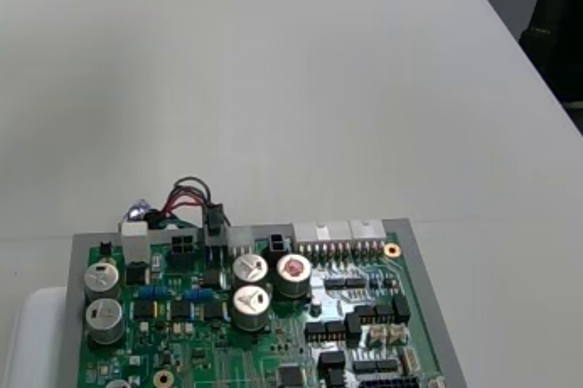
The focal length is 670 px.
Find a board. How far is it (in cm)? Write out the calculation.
Location: (353, 382)
Edges: (77, 377), (436, 357)
Apparent size = sqrt((436 - 77)^2 + (377 - 357)^2) = 360 px
Physical size ≈ 17.2 cm
Depth = focal length * physical size / apparent size = 670 * 17.2 / 360 = 32.0 cm
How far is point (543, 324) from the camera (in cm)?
49.0
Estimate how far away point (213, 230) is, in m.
0.361
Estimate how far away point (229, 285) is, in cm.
34.8
